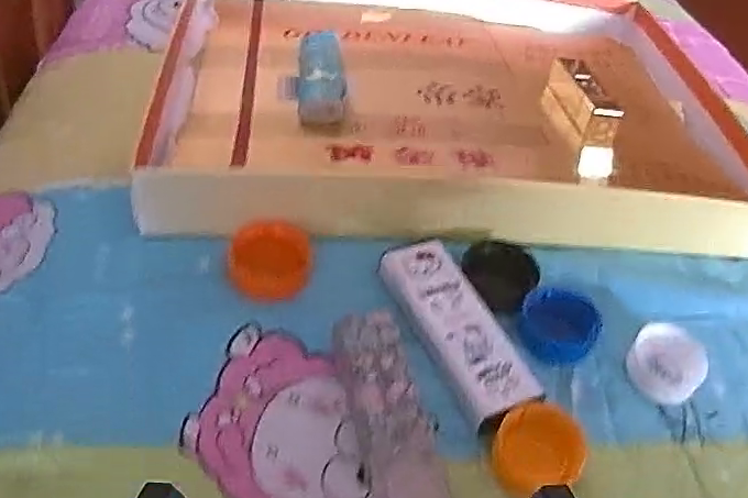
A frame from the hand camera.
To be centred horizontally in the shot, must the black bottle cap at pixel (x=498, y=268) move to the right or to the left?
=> left
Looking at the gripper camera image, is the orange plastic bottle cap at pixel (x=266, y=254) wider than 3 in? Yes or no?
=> no
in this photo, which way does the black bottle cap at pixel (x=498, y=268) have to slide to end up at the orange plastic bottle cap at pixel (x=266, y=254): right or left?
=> left
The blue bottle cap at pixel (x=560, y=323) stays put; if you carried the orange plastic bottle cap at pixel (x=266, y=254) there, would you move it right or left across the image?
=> right
